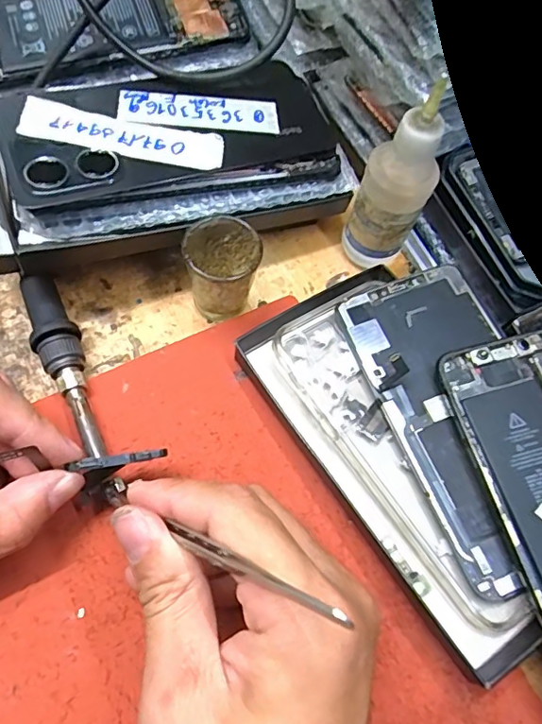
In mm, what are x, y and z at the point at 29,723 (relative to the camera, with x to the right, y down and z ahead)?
(-92, 137, 200)

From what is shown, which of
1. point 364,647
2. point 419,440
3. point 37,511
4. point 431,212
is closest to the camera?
point 364,647

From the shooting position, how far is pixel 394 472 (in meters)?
0.245

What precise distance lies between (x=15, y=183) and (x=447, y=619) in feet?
0.870

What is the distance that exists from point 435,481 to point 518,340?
0.080 m

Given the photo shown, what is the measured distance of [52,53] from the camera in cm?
29.7

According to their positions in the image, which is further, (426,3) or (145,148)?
(145,148)

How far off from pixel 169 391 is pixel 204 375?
19 millimetres

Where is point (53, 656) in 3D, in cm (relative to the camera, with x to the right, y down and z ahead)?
(-8.7, 11.7, 21.0)

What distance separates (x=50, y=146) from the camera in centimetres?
24.4

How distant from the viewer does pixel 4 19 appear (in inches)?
12.20

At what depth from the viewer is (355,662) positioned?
0.488 ft

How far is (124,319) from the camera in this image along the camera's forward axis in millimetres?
278

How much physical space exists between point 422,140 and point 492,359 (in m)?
0.106

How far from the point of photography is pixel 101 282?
28.5 centimetres

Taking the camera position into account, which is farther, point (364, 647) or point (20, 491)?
point (20, 491)

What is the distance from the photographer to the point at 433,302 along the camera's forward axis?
0.275m

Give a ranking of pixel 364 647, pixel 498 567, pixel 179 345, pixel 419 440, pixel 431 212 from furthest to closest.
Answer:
pixel 431 212 → pixel 179 345 → pixel 419 440 → pixel 498 567 → pixel 364 647

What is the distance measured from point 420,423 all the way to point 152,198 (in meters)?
0.168

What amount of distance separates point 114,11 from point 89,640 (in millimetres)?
334

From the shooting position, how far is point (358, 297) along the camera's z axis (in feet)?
0.903

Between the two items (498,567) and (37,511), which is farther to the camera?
(498,567)

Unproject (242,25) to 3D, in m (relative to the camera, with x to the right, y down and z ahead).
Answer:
(-0.017, -0.203, 0.319)
